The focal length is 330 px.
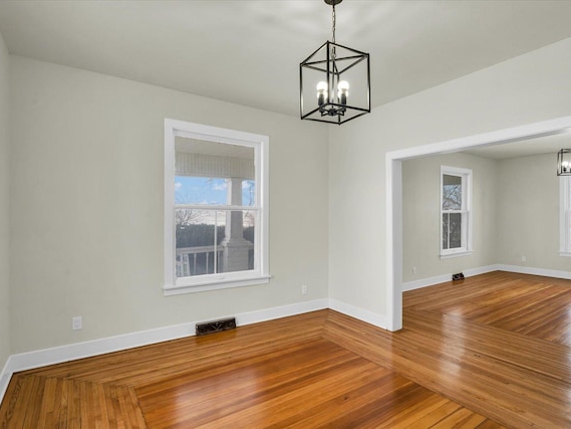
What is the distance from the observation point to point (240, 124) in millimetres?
4203

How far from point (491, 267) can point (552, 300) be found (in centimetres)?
270

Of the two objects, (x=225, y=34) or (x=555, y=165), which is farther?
(x=555, y=165)

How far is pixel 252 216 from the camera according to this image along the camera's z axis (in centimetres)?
441

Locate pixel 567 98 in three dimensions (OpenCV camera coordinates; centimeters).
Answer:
(224, -91, 255)

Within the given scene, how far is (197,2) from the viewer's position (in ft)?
7.30

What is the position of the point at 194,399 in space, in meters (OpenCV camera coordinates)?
(-0.70, 1.42, 2.55)

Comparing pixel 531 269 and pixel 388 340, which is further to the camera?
pixel 531 269

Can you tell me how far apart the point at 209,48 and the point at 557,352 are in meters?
4.46

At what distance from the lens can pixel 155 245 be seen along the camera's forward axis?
3.65m

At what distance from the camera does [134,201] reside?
3545 millimetres

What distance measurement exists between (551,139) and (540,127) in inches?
167

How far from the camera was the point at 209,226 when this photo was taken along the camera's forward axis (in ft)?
13.4

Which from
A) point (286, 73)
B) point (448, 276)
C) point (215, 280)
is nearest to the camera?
point (286, 73)

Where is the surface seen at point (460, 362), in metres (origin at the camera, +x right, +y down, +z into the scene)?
(1.68, 1.41, 3.11)

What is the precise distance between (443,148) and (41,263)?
13.4 feet

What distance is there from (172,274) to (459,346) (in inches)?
127

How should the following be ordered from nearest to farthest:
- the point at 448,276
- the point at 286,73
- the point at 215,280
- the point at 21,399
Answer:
1. the point at 21,399
2. the point at 286,73
3. the point at 215,280
4. the point at 448,276

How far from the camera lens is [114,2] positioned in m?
2.25

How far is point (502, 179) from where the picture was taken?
8069 millimetres

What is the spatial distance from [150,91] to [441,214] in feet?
18.4

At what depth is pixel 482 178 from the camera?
7639 millimetres

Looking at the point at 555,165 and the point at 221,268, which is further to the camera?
the point at 555,165
